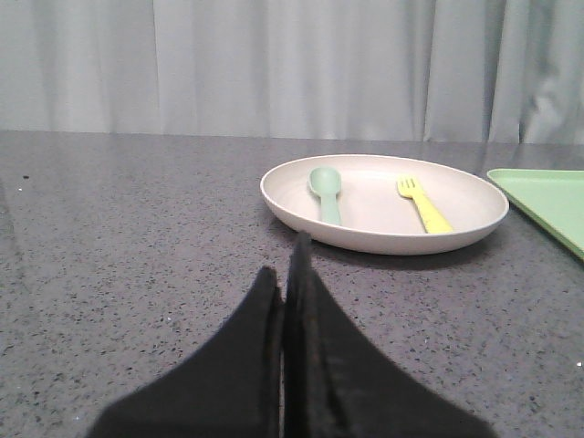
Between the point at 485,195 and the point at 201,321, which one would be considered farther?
the point at 485,195

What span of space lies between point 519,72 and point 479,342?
589 mm

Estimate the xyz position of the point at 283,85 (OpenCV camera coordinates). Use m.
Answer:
(-0.015, -0.183, 0.721)

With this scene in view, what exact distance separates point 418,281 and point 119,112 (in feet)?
1.947

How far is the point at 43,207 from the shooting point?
0.438 metres

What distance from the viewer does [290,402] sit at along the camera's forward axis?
9.0 centimetres

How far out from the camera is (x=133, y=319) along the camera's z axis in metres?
0.271

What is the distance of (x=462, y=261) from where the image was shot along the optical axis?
0.355 meters

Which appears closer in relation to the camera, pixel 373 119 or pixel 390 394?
pixel 390 394

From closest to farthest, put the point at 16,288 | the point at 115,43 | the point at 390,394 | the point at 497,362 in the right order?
1. the point at 390,394
2. the point at 497,362
3. the point at 16,288
4. the point at 115,43

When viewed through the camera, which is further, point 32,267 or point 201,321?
point 32,267

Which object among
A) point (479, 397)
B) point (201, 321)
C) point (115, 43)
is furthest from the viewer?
point (115, 43)

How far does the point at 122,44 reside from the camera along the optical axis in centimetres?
69.9

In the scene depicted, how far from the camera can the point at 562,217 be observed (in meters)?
0.439

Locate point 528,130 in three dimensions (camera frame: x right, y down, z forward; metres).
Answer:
(0.395, -0.115, 0.754)

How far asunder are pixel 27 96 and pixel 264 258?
0.597 m

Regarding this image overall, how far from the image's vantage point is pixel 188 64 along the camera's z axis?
0.709m

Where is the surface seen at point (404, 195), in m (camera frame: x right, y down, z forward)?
(0.117, -0.003, 0.467)

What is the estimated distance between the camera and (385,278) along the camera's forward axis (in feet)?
1.071

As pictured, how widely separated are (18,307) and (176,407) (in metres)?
0.278

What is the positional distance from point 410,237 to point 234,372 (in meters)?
0.272

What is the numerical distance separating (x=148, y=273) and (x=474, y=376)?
0.727 ft

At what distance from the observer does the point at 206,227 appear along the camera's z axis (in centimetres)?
40.3
